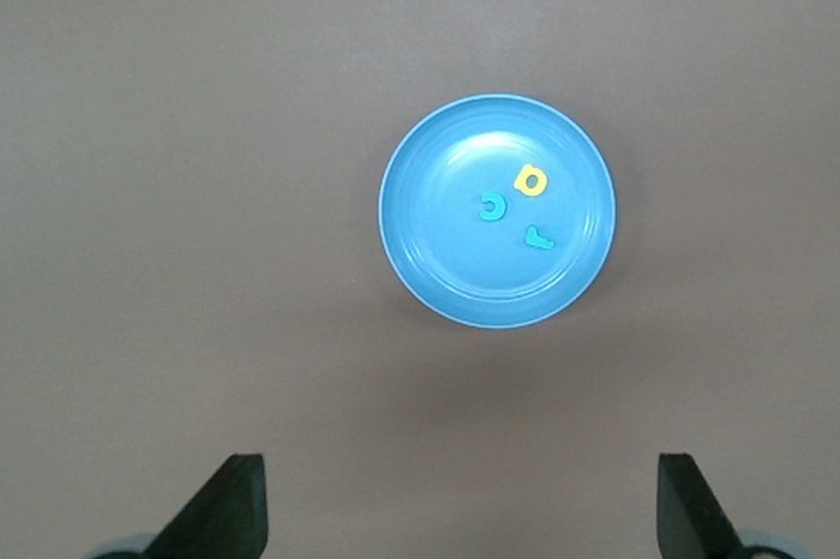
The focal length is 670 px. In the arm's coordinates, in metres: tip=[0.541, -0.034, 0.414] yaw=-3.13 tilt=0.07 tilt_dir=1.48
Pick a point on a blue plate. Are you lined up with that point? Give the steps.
Blue plate: at (498, 196)
Going straight down, the gripper lands at: (497, 214)
Offset right in the picture ≈ 0.001 m
Offset up in the picture ≈ 0.016 m
Picture right, in the arm's axes = (cos(yaw), sin(yaw)) = (cos(-3.13), sin(-3.13)) = (-1.000, -0.012)
Picture up, in the arm's axes = (-sin(yaw), cos(yaw)) = (0.012, -1.000)
Move = offset right · picture right + offset up · picture up = 0.001 · (-1.000, -0.012) + 0.016 · (0.012, -1.000) = (-0.001, -0.016) m
Goal = tip + move = (0.541, -0.034) + (-0.001, -0.016) = (0.540, -0.050) m
Length of the move = √((-0.001)² + (-0.016)²) = 0.016 m
Lined up (within 0.02 m)? 0.016 < 0.02, so yes
